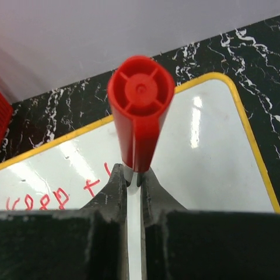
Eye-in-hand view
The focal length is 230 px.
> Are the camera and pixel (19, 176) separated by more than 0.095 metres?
yes
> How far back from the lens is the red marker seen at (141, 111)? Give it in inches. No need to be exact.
approximately 2 inches
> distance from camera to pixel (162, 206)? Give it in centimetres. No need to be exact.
approximately 8 centimetres
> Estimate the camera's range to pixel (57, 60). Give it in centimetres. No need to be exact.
approximately 55 centimetres
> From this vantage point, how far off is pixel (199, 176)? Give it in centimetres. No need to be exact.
approximately 21 centimetres
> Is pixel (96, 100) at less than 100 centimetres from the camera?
yes
